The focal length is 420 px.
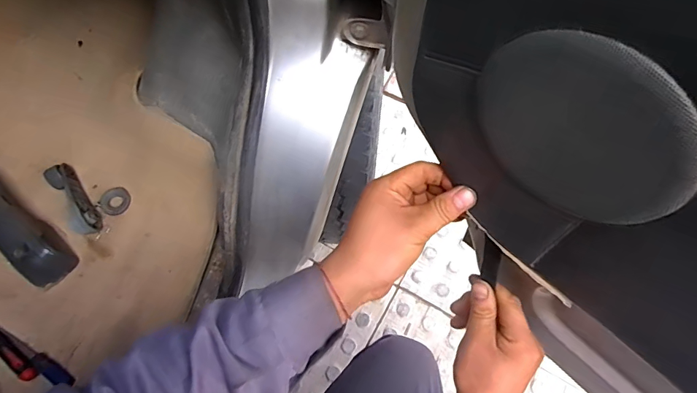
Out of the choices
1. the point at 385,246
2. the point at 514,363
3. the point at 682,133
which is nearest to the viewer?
the point at 682,133

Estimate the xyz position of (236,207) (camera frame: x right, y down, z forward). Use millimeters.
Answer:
(-119, 12, 443)

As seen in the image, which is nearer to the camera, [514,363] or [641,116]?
[641,116]

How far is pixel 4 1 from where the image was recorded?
601 millimetres

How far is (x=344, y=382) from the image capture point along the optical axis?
0.66 metres

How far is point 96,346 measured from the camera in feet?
1.63

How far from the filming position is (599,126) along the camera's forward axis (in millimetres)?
221

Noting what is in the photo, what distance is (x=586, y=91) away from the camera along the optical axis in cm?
21.5

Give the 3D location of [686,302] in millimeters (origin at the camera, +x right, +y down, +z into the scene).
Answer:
(282, 89, 364)

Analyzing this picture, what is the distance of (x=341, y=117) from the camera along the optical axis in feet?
1.38

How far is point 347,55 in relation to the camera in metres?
0.41

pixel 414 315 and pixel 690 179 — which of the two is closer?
pixel 690 179

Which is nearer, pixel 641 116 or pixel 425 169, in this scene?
pixel 641 116

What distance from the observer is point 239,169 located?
0.41 meters

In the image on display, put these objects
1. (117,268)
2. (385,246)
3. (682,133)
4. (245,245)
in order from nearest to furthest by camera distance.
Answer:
(682,133)
(385,246)
(245,245)
(117,268)

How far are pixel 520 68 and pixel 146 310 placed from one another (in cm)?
49.9

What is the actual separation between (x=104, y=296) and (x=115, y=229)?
87 mm

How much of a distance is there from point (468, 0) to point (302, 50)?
0.527ft

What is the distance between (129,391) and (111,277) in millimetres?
245

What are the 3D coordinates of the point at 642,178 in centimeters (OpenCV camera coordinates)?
(15.1, -0.9, 22.1)

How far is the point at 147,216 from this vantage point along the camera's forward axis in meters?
0.54

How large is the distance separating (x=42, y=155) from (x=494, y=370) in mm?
765

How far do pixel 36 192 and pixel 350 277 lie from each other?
53.9 centimetres
